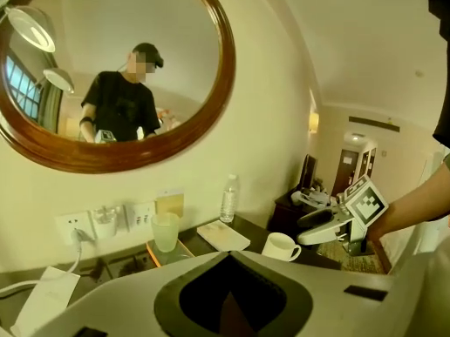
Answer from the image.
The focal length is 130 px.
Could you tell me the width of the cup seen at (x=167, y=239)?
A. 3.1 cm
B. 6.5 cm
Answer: B. 6.5 cm
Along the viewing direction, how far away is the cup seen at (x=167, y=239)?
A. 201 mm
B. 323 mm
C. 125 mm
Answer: B. 323 mm
